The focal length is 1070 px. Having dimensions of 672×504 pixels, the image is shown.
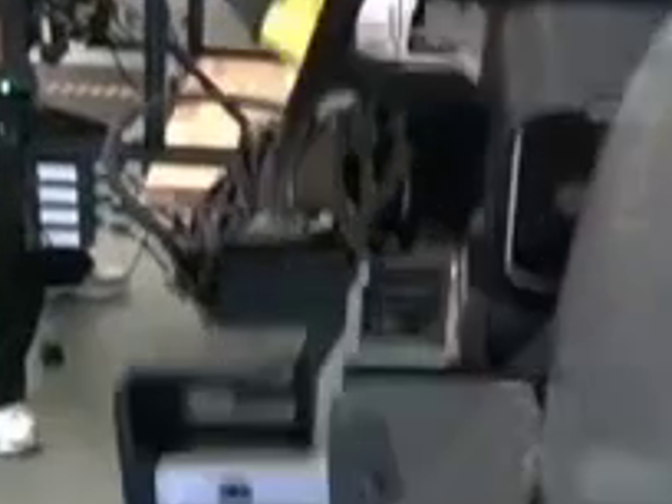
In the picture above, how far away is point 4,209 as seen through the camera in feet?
7.624

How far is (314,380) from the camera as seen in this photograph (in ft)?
0.716

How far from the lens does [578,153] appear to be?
0.212 m

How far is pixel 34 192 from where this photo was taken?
220.4cm

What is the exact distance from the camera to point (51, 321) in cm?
301.5

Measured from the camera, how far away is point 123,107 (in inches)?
90.39

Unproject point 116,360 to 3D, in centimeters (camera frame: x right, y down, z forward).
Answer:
(-53.6, 27.6, 283.2)

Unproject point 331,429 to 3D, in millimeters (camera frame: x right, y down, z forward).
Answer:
(0, 34, 206)

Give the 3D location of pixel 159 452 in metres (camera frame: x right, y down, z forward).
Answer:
(-0.033, 0.039, 0.217)

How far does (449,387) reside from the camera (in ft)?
0.643

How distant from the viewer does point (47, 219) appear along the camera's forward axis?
2.211 m

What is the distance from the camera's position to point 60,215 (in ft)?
7.238
